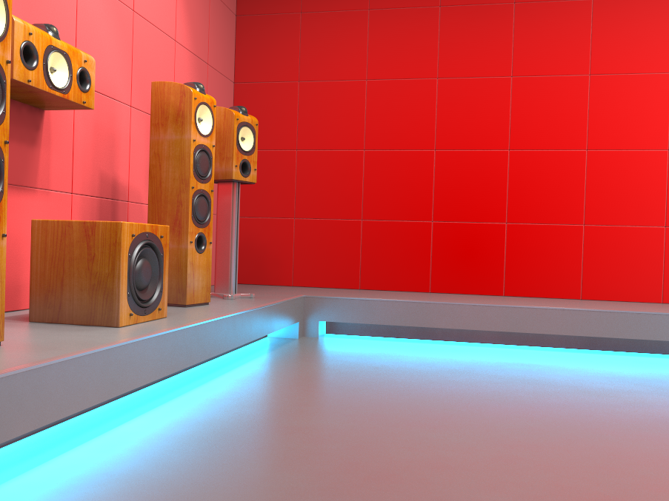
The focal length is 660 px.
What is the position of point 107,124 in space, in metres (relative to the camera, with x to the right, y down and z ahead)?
(-1.12, -0.62, 3.22)

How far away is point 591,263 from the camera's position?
4.40 meters

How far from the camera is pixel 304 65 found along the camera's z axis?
4.79 meters

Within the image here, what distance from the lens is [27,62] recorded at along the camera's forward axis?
2.32 meters

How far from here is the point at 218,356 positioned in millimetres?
3174

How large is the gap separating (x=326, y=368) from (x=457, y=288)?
186 centimetres

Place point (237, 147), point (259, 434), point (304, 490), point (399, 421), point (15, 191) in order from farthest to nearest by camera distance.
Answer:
point (237, 147)
point (15, 191)
point (399, 421)
point (259, 434)
point (304, 490)

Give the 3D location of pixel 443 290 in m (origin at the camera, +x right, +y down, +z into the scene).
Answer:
(0.76, 0.28, 4.59)

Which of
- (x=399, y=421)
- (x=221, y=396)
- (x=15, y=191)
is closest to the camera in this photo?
(x=399, y=421)

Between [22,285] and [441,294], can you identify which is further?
[441,294]

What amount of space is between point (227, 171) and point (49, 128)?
982 millimetres

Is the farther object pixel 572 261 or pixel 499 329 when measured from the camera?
pixel 572 261

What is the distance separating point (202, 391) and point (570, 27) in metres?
3.52

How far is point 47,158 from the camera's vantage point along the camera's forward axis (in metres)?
2.77

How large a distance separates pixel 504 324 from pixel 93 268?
2364mm

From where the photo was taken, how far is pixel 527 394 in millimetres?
2559

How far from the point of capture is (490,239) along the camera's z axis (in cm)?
453

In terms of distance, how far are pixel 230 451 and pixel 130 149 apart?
2.18 metres

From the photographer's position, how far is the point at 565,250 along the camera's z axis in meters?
4.43

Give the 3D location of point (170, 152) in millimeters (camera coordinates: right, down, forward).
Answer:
(-757, -450, 3019)

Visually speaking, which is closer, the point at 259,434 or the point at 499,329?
the point at 259,434

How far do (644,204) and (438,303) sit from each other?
5.37 ft

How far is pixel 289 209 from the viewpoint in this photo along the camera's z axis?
4.82m
